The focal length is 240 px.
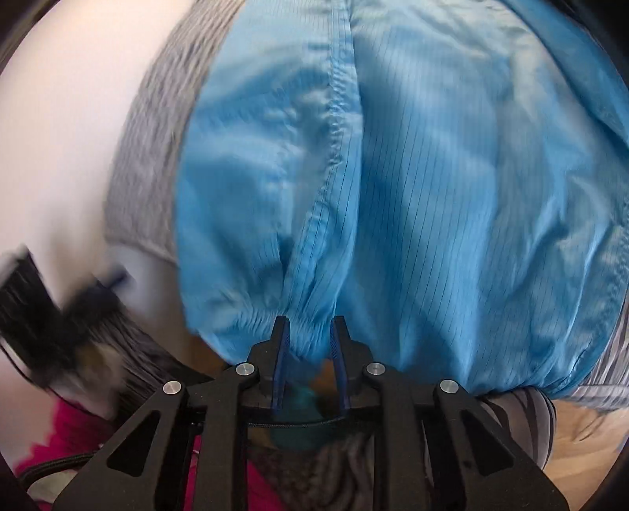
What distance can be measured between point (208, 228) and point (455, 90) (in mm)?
234

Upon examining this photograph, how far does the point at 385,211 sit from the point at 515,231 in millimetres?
95

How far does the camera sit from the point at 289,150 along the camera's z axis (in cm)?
16.8

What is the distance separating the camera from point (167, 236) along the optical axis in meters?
0.258

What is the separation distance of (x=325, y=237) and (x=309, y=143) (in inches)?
3.05

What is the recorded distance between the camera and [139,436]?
0.047 meters

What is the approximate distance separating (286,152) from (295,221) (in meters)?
0.056

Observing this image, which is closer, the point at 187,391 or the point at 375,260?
the point at 187,391

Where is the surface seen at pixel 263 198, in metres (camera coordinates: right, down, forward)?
(-0.035, -0.048, 0.172)

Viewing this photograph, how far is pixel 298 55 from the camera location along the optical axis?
0.153 meters

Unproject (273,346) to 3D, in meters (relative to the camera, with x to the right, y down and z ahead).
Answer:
(-0.016, 0.035, 0.097)

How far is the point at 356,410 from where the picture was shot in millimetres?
67

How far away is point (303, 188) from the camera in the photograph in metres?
0.164

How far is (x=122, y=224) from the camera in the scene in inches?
12.34

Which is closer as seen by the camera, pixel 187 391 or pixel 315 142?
pixel 187 391

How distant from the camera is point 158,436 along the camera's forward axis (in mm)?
46

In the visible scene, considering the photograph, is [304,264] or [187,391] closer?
[187,391]
